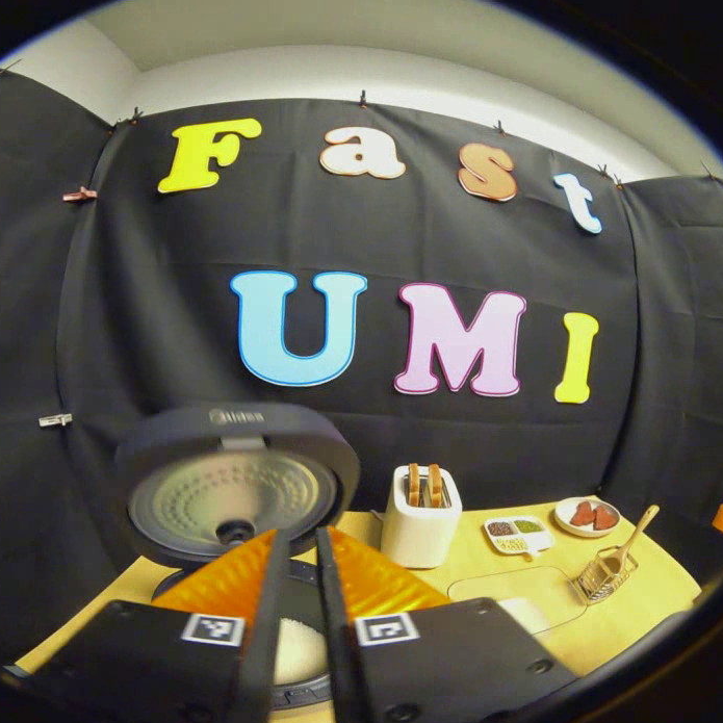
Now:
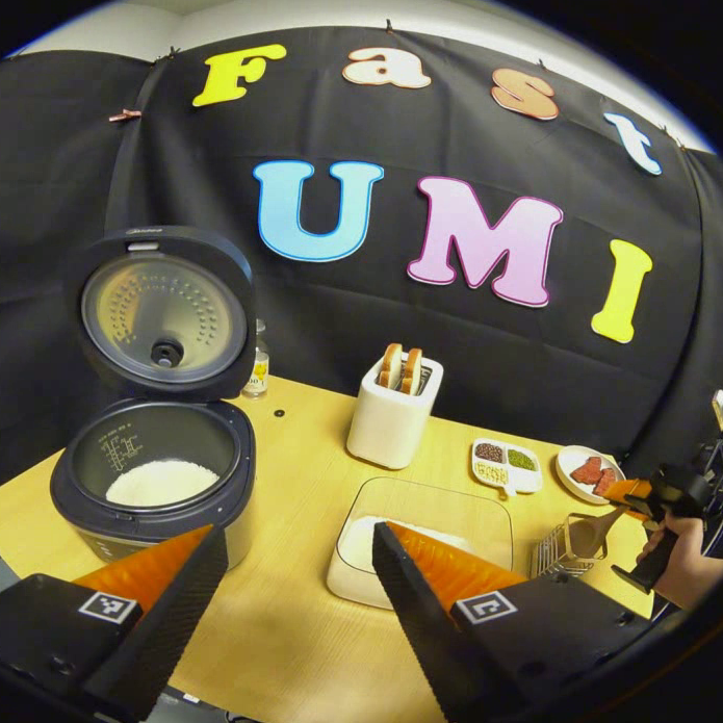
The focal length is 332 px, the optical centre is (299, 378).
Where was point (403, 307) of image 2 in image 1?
[393, 420]
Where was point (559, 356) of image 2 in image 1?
[531, 430]
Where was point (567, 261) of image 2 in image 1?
[531, 345]
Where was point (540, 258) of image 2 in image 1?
[510, 350]
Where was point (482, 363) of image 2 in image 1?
[467, 453]
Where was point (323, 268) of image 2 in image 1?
[309, 391]
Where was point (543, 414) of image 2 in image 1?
[522, 478]
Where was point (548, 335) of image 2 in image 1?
[521, 416]
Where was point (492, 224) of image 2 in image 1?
[467, 326]
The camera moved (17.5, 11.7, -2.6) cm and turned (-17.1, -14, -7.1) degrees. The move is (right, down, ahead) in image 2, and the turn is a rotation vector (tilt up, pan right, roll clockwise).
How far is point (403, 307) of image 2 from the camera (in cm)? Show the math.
Same point in image 1: (393, 420)
Lens distortion: too large to triangulate
Depth by eye ≈ 75.1 cm
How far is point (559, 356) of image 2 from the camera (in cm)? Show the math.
Same point in image 1: (531, 430)
Lens distortion: too large to triangulate
Depth by eye ≈ 64.9 cm
